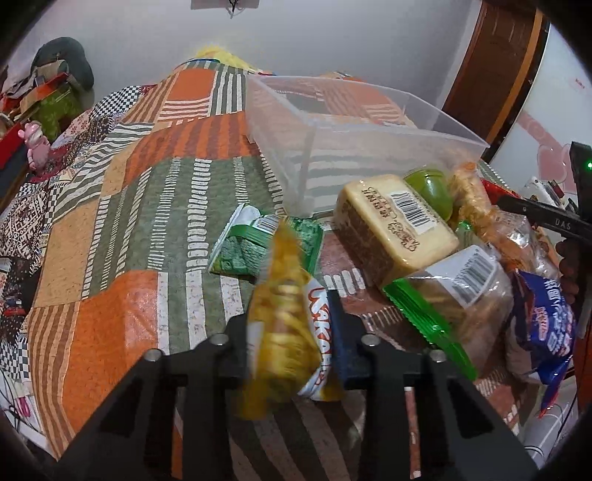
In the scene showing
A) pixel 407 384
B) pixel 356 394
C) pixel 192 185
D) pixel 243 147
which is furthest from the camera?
pixel 243 147

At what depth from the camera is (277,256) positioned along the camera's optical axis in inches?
4.08

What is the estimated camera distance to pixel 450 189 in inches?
6.52

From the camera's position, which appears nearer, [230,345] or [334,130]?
[230,345]

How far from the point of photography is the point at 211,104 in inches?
17.37

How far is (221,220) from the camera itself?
170 millimetres

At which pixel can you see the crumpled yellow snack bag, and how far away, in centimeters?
(285, 333), 7.9 centimeters

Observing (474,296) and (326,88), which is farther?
(326,88)

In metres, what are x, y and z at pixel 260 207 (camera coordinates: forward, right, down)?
(0.184, -0.030, -0.026)

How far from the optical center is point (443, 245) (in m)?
0.116

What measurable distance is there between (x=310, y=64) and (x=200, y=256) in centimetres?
169.9

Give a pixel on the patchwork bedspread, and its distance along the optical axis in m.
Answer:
(111, 207), 0.184 m

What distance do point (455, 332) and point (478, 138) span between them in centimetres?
25.5

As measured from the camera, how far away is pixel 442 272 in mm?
91

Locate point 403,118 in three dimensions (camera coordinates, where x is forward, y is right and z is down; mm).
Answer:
(303, 173, -196)

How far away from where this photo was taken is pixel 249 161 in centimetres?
21.9

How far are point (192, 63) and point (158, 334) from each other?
80.0 centimetres

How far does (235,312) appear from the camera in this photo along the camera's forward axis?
0.123 m

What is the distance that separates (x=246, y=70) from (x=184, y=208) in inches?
29.00
